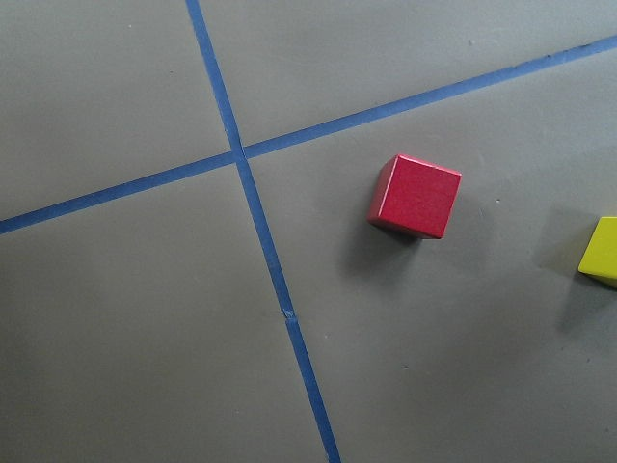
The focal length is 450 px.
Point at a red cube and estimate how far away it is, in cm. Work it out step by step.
Position in the image: (415, 196)
Edges: (376, 185), (452, 210)
Apparent size = sqrt((452 - 376)**2 + (210 - 185)**2) = 80 px
Physical size ~ 5.9 cm
Depth = focal length * physical size / apparent size = 450 * 5.9 / 80 = 33.2 cm
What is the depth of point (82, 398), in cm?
34.9
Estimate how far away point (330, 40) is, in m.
0.359
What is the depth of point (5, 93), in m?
0.349
